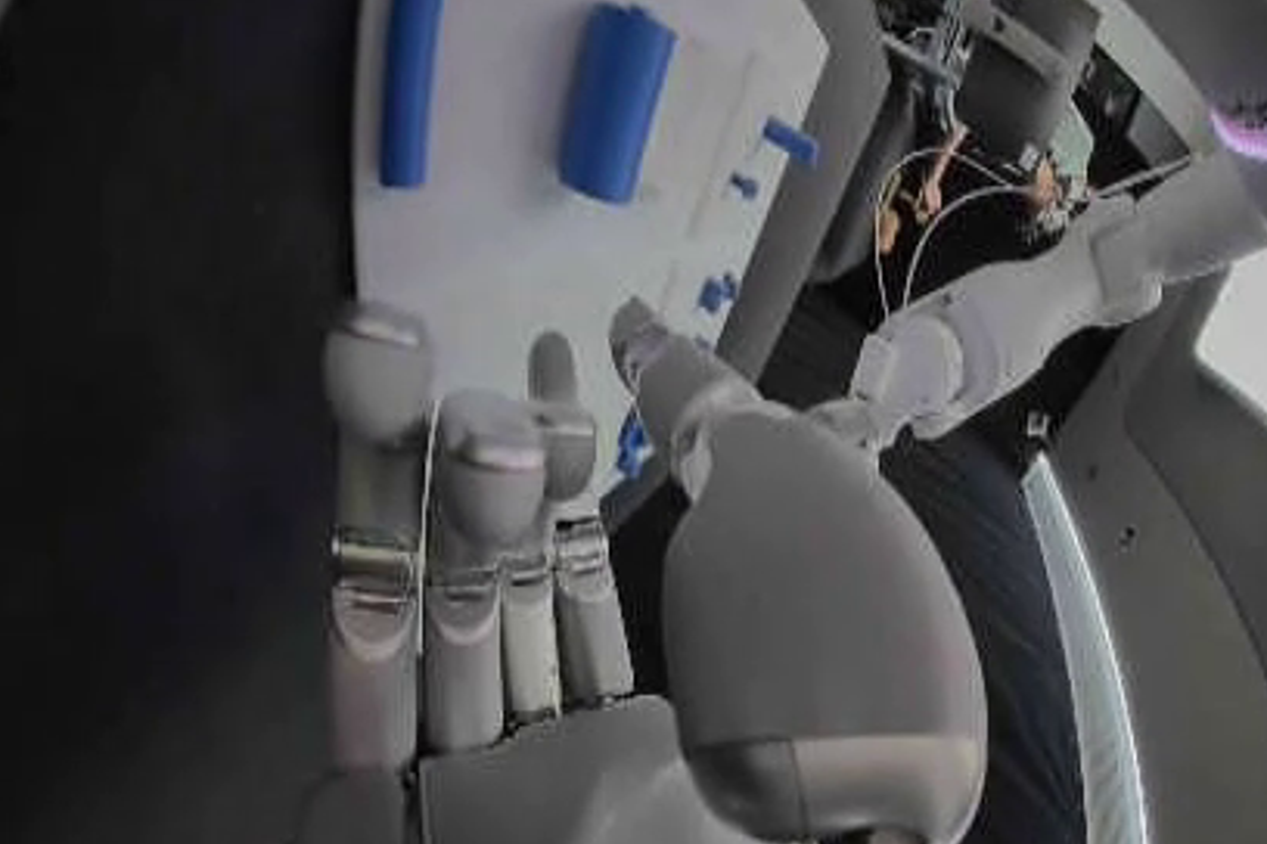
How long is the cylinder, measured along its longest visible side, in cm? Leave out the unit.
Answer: 6.0
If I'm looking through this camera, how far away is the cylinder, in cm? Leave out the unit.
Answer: 12.8
